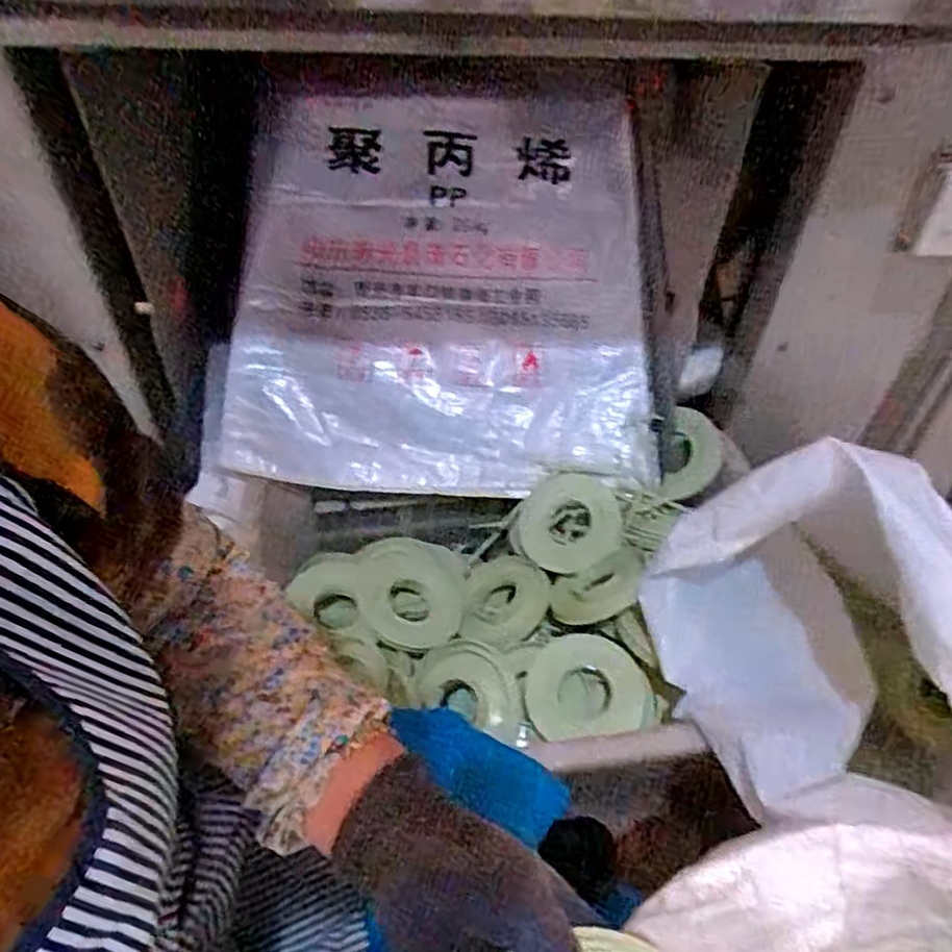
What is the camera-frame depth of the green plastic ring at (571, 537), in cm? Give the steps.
Edge pixels: (509, 529), (622, 529)
True size across the line of sight: about 14.8 cm
Size in the image = 622 - 509 = 113 px
Focal length: about 700 px
Depth = focal length * true size / size in the image = 700 * 14.8 / 113 = 91.7 cm
